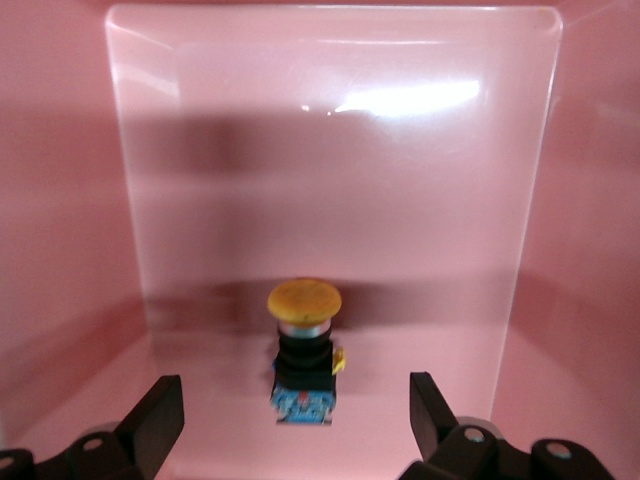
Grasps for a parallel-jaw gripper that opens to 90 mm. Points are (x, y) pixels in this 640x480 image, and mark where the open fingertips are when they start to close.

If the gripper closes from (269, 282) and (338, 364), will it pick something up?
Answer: No

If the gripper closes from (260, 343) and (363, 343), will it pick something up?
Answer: Yes

